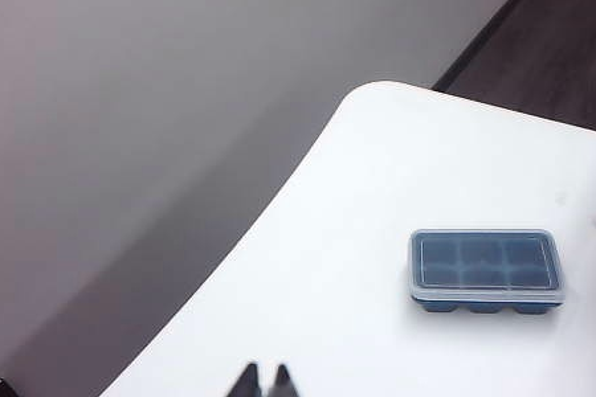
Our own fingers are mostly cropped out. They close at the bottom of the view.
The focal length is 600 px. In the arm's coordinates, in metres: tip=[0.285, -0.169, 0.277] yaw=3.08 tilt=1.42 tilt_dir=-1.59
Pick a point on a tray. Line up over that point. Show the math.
Tray: at (484, 305)
Where the gripper would land: below the image
Gap right in the image ≈ 0.063 m
Gap up in the image ≈ 0.235 m
Image right, in the arm's axes = (cos(yaw), sin(yaw)) = (cos(3.08), sin(3.08)) = (-0.998, 0.062)
Image up, in the arm's axes = (-sin(yaw), cos(yaw)) = (-0.062, -0.998)
Move = gap right × image right + gap up × image up = 0.063 × (-0.998, 0.062) + 0.235 × (-0.062, -0.998) = (-0.077, -0.231) m
Goal = tip + move = (0.285, -0.169) + (-0.077, -0.231) = (0.208, -0.400) m
Length of the move = √((-0.077)² + (-0.231)²) = 0.243 m
Lined up before the move (within 0.02 m)? 0.243 ≥ 0.02, so no
